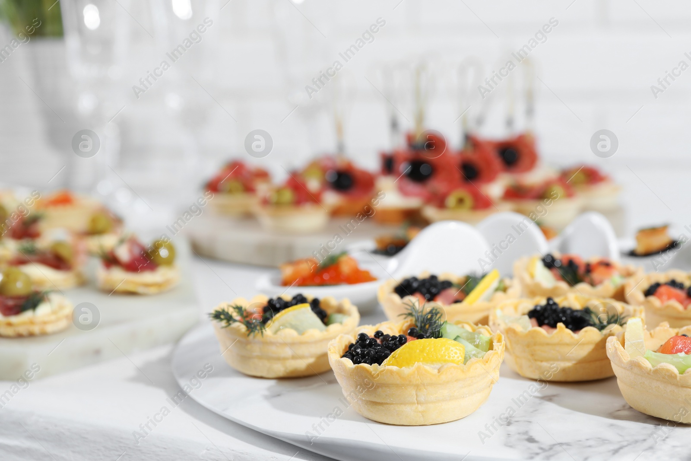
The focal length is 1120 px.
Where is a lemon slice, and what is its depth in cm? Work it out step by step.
Position in the image: (427, 353)
Endpoints: (383, 360), (465, 349)
Apparent size = sqrt((465 - 383)^2 + (360 - 349)^2) = 83 px
True size: about 3.3 cm
Distance = focal length * true size / apparent size = 1120 * 3.3 / 83 = 44.5 cm
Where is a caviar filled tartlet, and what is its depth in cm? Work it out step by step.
Position in the image: (416, 368)
Endpoints: (334, 373), (499, 364)
Apparent size = sqrt((499 - 334)^2 + (373 - 364)^2) = 165 px
True size: about 6.6 cm
Distance = focal length * true size / apparent size = 1120 * 6.6 / 165 = 44.8 cm
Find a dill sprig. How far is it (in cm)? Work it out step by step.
Position in the image: (238, 319)
Endpoints: (213, 311), (264, 328)
Apparent size = sqrt((264 - 213)^2 + (328 - 311)^2) = 54 px
True size: about 2.4 cm
Distance = focal length * true size / apparent size = 1120 * 2.4 / 54 = 49.8 cm
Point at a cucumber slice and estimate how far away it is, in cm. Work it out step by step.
Position in the image: (466, 336)
Endpoints: (442, 327), (489, 344)
Apparent size = sqrt((489 - 442)^2 + (344 - 327)^2) = 50 px
True size: about 2.1 cm
Distance = focal length * true size / apparent size = 1120 * 2.1 / 50 = 47.0 cm
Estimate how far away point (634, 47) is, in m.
0.908
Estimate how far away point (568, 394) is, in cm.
46.6
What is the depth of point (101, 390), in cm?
49.9
